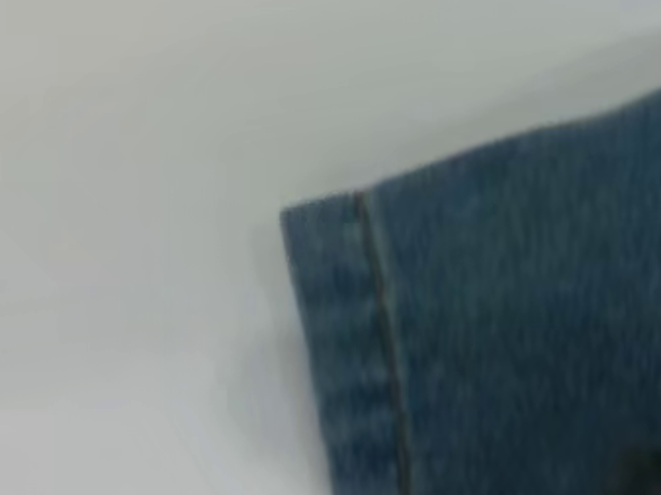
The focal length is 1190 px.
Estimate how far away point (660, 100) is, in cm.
24.4
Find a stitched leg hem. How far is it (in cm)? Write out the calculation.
Position in the image: (380, 429)
Edges: (330, 467), (405, 455)
Apparent span = sqrt((405 - 330)^2 + (467 - 455)^2) = 76 px
Real span: about 1.5 cm
Depth = focal length * real span / apparent span = 1190 * 1.5 / 76 = 23.5 cm
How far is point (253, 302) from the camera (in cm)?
23.8
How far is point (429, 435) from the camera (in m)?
0.23
